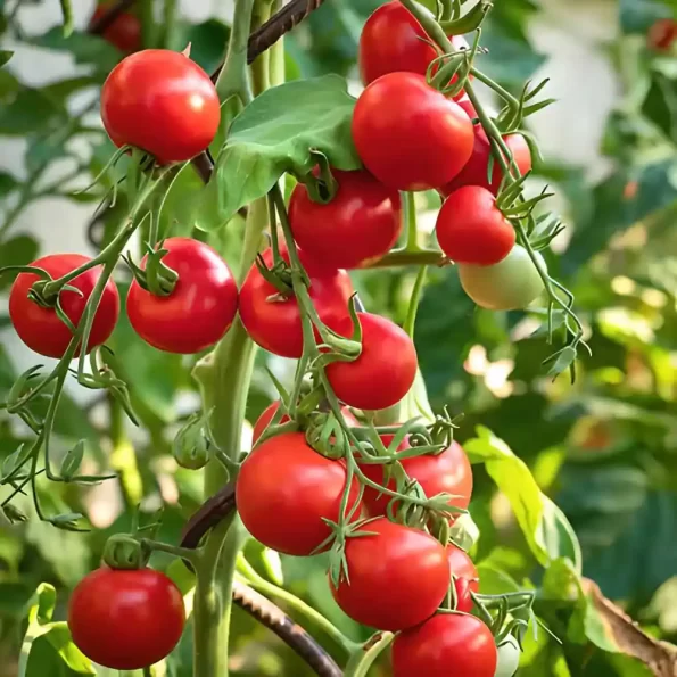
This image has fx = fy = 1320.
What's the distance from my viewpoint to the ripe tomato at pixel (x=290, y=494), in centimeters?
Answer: 63.5 centimeters
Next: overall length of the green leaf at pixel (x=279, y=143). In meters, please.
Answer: 0.097 meters
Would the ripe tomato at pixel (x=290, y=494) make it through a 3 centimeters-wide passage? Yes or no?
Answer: no
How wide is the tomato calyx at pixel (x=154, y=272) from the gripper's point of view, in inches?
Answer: 1.1 inches
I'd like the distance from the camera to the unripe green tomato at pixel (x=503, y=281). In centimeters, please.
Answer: 72.4 centimeters
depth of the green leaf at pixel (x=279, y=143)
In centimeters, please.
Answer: 63.9 centimeters
